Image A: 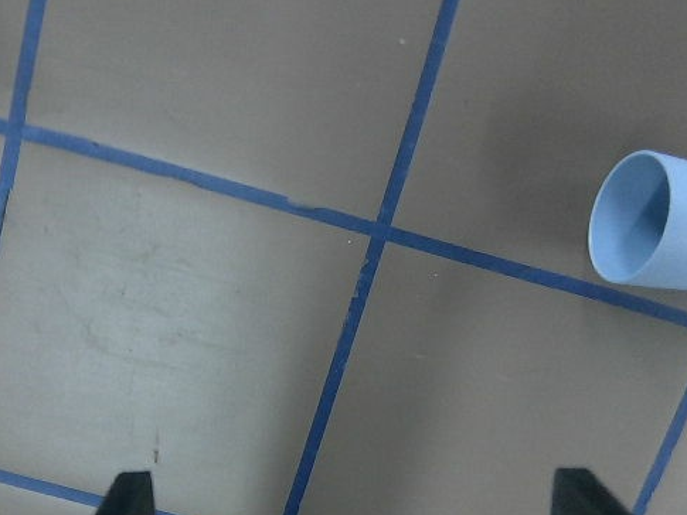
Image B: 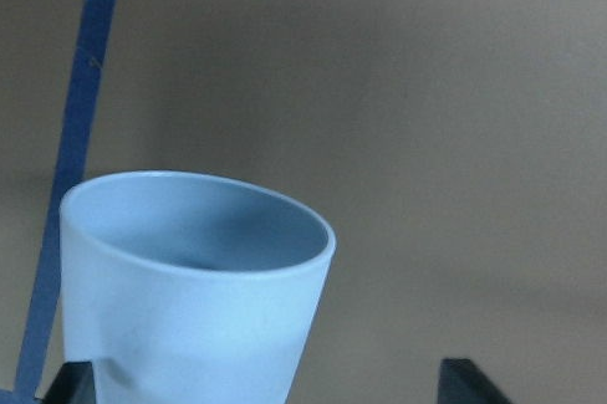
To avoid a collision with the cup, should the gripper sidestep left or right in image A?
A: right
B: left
B

